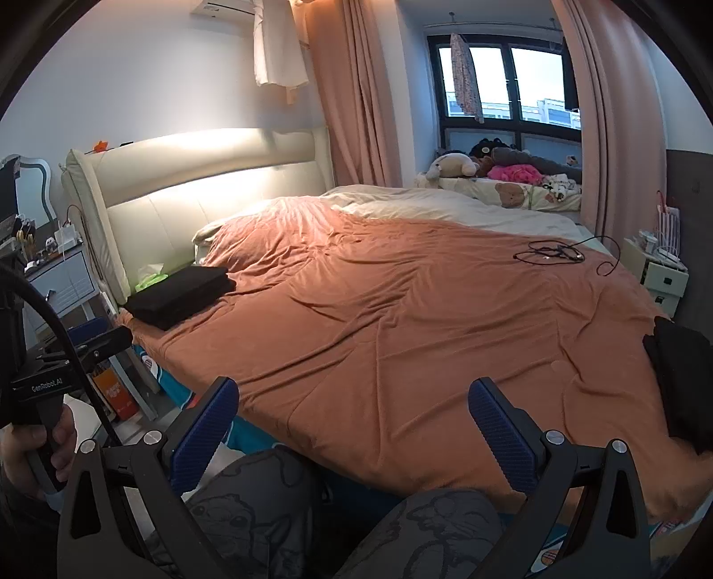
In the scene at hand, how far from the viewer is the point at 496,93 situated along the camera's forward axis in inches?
72.55

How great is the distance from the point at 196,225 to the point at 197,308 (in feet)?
2.21

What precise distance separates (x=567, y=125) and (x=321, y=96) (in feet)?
7.00

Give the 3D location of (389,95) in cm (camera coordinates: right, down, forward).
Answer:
(22.5, -136.5, 151.6)

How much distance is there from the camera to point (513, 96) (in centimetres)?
177.3

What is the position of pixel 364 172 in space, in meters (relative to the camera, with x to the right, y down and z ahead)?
(0.061, -0.865, 1.766)

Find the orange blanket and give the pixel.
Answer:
(401, 321)

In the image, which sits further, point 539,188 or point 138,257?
point 539,188

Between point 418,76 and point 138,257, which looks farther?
point 418,76

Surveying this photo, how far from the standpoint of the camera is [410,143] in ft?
5.38

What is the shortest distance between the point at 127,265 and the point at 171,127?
0.67m

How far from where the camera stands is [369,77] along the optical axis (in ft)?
4.60

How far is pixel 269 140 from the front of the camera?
139.9cm

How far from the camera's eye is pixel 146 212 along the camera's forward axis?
83.2 cm

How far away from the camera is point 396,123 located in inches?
63.24

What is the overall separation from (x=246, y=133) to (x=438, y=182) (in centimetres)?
111.5

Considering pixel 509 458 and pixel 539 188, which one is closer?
pixel 509 458

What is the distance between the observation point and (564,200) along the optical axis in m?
1.16
